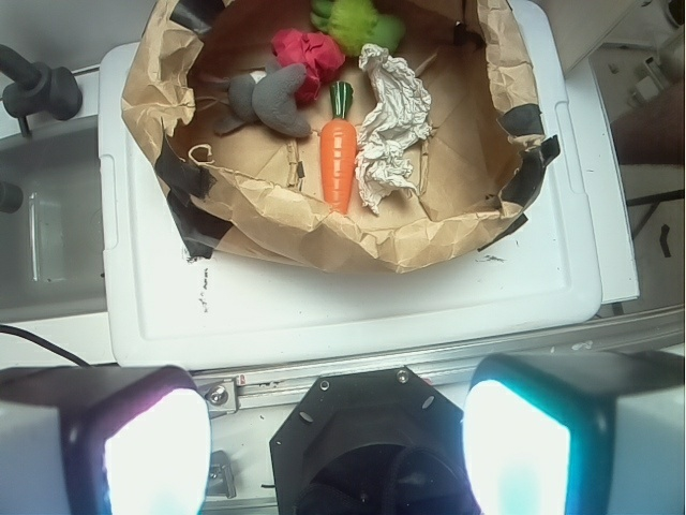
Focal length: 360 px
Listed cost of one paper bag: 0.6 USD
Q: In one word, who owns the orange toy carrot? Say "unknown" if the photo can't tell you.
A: Unknown
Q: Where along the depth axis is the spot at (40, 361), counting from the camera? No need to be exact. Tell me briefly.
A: Around 33 cm.
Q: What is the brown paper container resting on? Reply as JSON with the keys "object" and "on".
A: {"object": "brown paper container", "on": "white plastic lid"}
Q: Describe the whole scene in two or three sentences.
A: A brown paper container with black tape on its rim sits on a white plastic surface, holding a toy carrot, a gray plush item, crumpled white paper, and red and green objects. A gray sink with a dark faucet is at the left. Two brightly lit gripper fingers and a black bracket appear at the bottom.
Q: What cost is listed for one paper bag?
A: 0.6 USD
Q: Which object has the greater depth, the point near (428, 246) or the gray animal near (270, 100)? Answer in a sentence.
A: My answer is the gray animal.
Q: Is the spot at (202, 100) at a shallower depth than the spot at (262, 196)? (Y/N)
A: N
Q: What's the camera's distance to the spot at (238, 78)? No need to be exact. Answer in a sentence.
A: I'd say 28 cm.
